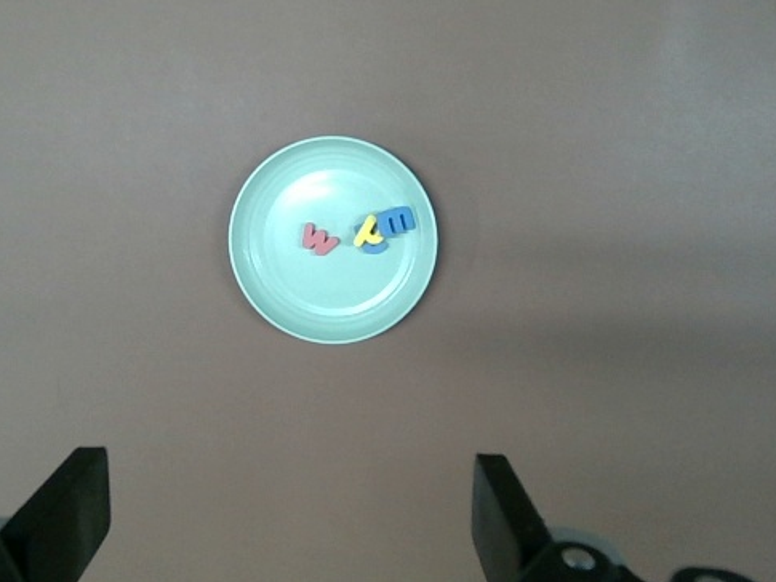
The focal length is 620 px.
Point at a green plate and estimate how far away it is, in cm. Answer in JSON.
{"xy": [255, 291], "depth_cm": 61.2}
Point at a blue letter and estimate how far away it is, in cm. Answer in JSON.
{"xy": [400, 223], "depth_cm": 59.2}
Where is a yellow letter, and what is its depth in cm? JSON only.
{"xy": [367, 232], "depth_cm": 59.5}
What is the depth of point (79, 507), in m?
0.133
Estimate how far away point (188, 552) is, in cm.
67.0
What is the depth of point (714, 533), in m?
0.620
